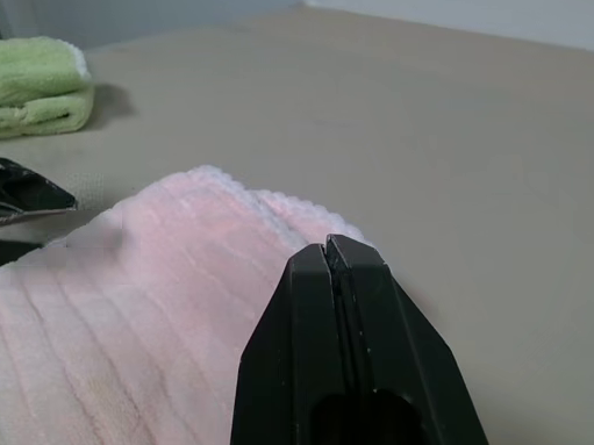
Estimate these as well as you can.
depth reading for pixel [320, 271] (inches) ... 3
foreground pick, pixel [328, 359] vs pixel [200, 231] ... pixel [328, 359]
farther object (pixel [241, 367] | pixel [12, 64]) ... pixel [12, 64]
camera depth of pixel [62, 262] (inches) ... 8
